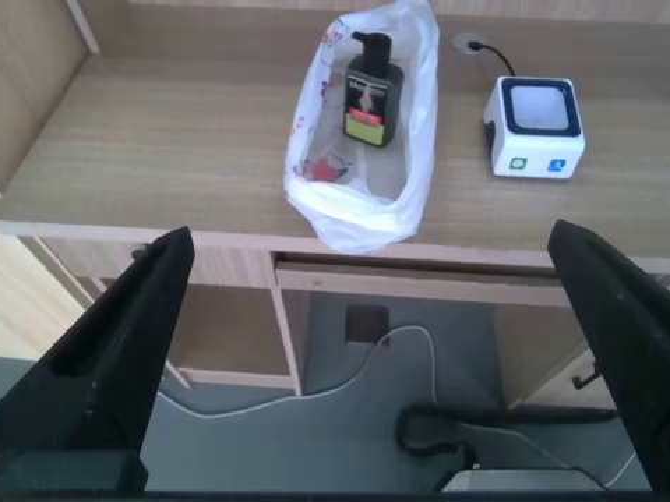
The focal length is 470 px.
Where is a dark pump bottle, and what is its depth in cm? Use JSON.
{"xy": [374, 77], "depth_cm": 51.5}
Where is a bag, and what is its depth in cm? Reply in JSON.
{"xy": [344, 197], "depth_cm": 44.1}
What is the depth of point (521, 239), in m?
0.512
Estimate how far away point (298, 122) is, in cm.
48.3
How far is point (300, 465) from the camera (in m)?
1.041
